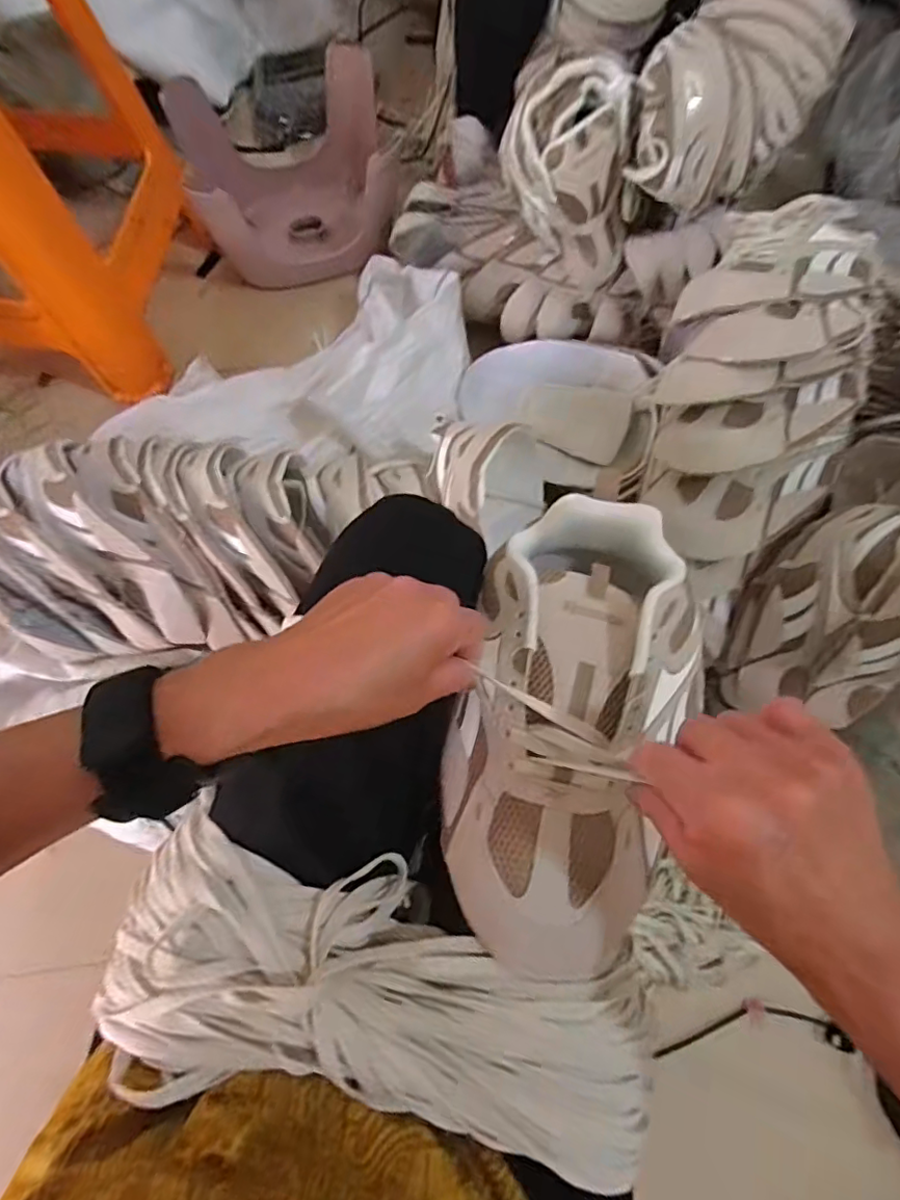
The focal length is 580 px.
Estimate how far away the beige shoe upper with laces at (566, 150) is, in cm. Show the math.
Edge pixels: (593, 51), (575, 282)
Physical size ≈ 27.1 cm
Size in pixels = √((593 - 575)² + (282 - 51)²) = 232 px
Distance from the camera = focal length × physical size / size in pixels = 580 × 27.1 / 232 = 67.8 cm
